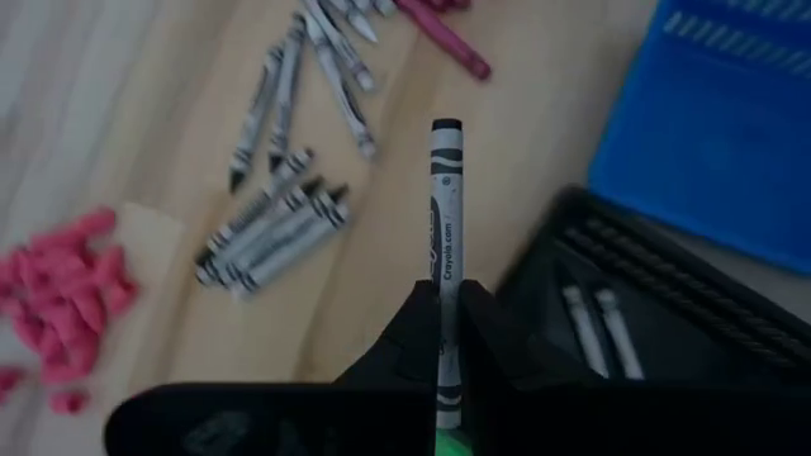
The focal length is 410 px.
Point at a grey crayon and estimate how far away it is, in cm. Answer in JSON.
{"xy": [347, 55], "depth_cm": 22.7}
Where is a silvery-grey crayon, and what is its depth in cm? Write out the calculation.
Pixel: (446, 131)
Edges: (447, 119), (447, 428)
Size in the image = 428 − 119 = 309 px
True size ≈ 7.5 cm
Distance from the camera = focal length × true size ÷ size in the image = 410 × 7.5 ÷ 309 = 10.0 cm
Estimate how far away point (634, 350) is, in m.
0.206
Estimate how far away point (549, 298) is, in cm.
21.2
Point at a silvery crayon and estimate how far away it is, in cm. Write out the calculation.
Pixel: (269, 81)
Edges: (232, 191), (279, 45)
Size in the image = √((279 − 232)² + (191 − 45)²) = 153 px
True size ≈ 8.7 cm
Distance from the camera = focal length × true size ÷ size in the image = 410 × 8.7 ÷ 153 = 23.3 cm
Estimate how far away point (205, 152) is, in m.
0.239
